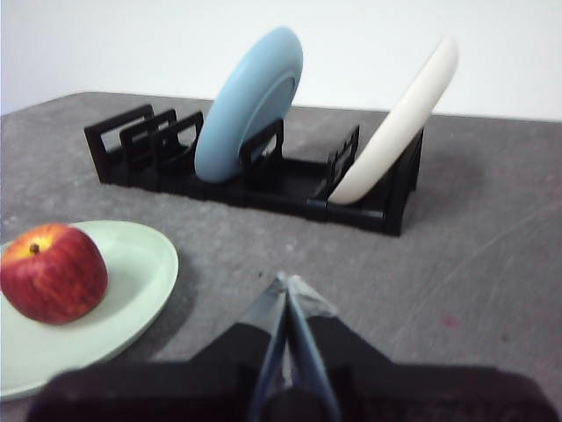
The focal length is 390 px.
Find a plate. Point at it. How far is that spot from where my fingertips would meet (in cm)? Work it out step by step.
Where the fingertips would meet: pixel (287, 286), depth ≈ 13.4 cm
Plate: pixel (256, 96), depth ≈ 37.4 cm
Ahead = object depth - fingertip depth = 37.4 - 13.4 = 24.0 cm
Right of the fingertips ≈ -2.9 cm
Down from the fingertips ≈ -13.3 cm
Straight-line distance = √(ahead² + right² + down²) = √(24.0² + (-2.9)² + (-13.3)²) = 27.6 cm
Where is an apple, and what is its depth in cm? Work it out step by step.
Position in the image: (54, 280)
Edge pixels: (25, 233), (80, 316)
Size in pixels = √((80 - 25)² + (316 - 233)²) = 100 px
Actual size ≈ 7.7 cm
Depth = focal length × actual size / size in pixels = 390 × 7.7 / 100 = 30.0 cm
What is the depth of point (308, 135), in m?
0.66
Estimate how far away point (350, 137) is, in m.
0.45
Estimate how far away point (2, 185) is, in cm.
54.9
